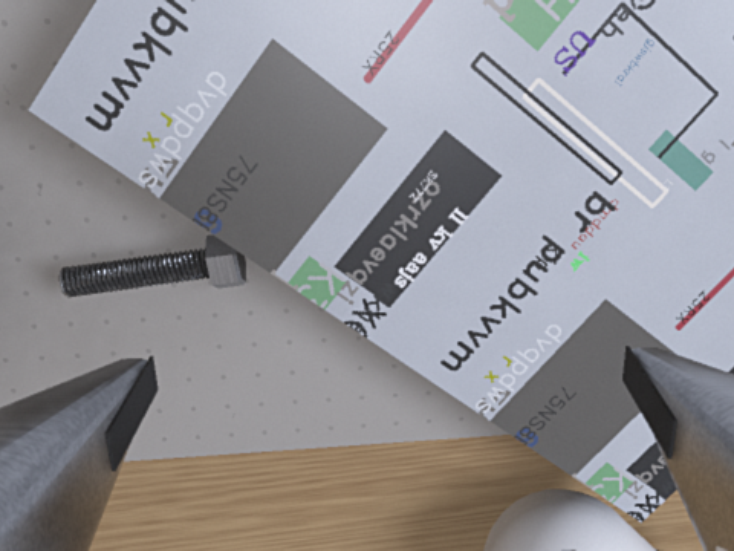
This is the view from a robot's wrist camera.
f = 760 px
Range to the bolt at column 158, row 270? I need it in cm.
approx. 23.6 cm

What depth would a depth sensor at the camera report for the book at column 517, row 184? I need it in cm.
approx. 21.7 cm

What is the distance between the camera and point column 78, row 3? I need it in cm.
approx. 21.7 cm

Which one is deeper in the image, point column 224, row 54 or point column 66, row 365?
point column 66, row 365

Say the depth of point column 245, row 447. I need it in cm.
approx. 27.6 cm

Has point column 173, row 213 got more than 11 cm of space between it and the camera?
yes

